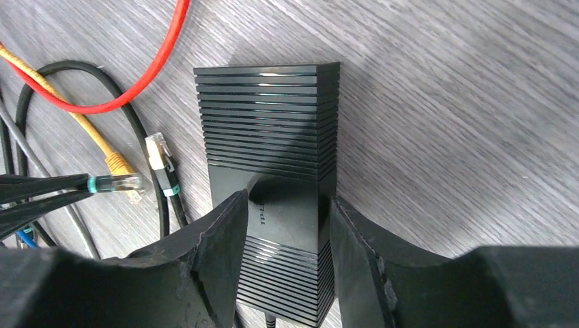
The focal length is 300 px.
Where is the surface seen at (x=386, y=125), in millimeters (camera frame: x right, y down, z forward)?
(44, -18, 137)

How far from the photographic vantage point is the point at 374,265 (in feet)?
0.214

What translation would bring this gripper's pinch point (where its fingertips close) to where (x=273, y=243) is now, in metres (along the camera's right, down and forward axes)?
(-0.006, 0.024, 0.004)

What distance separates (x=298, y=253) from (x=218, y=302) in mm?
63

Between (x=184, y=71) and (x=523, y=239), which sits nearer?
(x=523, y=239)

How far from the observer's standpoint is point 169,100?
0.194 metres

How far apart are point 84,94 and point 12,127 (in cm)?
10.9

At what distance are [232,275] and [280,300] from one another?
62 mm

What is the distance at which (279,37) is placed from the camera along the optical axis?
0.484ft

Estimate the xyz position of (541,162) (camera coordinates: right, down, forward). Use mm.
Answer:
(99, -1, 115)

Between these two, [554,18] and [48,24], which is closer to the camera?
[554,18]

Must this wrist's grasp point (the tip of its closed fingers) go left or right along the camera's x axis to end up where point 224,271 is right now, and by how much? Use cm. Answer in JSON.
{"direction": "left", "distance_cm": 1.9}

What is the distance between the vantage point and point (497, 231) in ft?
0.427

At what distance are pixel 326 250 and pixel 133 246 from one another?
20.5cm

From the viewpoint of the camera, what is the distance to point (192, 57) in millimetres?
175

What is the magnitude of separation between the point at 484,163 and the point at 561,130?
0.089 ft

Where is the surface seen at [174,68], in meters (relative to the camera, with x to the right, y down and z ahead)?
(-0.073, -0.060, 0.184)

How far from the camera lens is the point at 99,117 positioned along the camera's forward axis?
0.233 metres

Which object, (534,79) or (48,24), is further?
(48,24)

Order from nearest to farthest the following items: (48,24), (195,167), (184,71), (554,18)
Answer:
(554,18) → (184,71) → (195,167) → (48,24)

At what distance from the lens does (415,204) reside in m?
0.143

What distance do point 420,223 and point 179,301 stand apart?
0.121 metres

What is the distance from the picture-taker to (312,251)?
0.471ft

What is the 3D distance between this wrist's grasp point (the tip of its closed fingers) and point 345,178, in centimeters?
3.3

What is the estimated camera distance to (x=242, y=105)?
0.134 m

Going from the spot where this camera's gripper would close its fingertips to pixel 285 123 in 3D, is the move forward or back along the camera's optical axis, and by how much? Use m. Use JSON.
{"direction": "back", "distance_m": 0.021}

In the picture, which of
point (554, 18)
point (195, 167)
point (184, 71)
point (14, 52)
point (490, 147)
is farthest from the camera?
point (14, 52)
